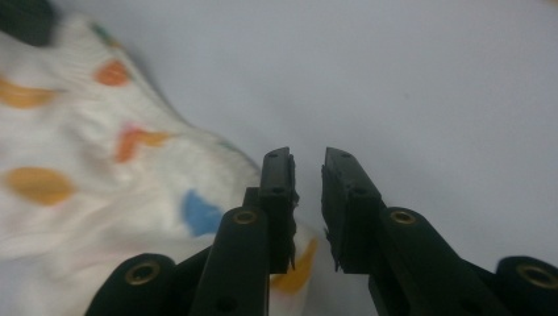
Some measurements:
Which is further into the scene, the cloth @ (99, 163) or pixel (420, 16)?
pixel (420, 16)
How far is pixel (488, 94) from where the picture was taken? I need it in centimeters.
18.1cm
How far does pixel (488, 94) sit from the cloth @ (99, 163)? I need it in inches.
9.2in
